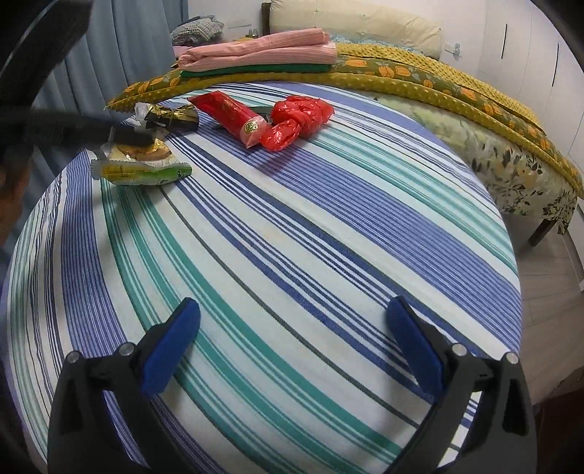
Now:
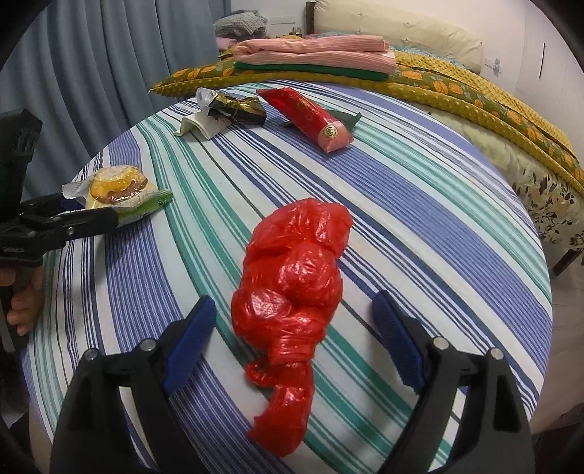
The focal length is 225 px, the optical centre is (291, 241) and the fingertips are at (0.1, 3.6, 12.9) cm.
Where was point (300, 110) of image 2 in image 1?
[225, 111]
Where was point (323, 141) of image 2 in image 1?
[245, 137]
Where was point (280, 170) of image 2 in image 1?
[203, 171]
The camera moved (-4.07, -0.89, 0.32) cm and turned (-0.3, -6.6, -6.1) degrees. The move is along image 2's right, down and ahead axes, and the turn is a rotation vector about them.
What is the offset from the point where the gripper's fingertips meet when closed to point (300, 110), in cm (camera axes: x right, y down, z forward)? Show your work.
Same point in image 1: (225, 111)
Lens distortion: too large to triangulate
Depth by eye ≈ 20.3 cm
Right of the camera ≈ 0.9 cm
Down from the camera ≈ -13.4 cm
From the fingertips = (right, down, depth) - fingertips = (0.9, -13.4, 20.3) - (0.1, 3.6, 12.9) = (0.8, -17.0, 7.4) cm
Would closing now pinch that exact spot? no
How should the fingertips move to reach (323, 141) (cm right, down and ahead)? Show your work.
Same point in image 1: (245, 137)
Lens distortion: too large to triangulate
Depth by eye ≈ 19.3 cm
Right of the camera ≈ 3.0 cm
Down from the camera ≈ -9.2 cm
From the fingertips = (right, down, depth) - fingertips = (3.0, -9.2, 19.3) - (0.1, 3.6, 12.9) = (2.9, -12.8, 6.4) cm
Would closing now pinch that exact spot? no
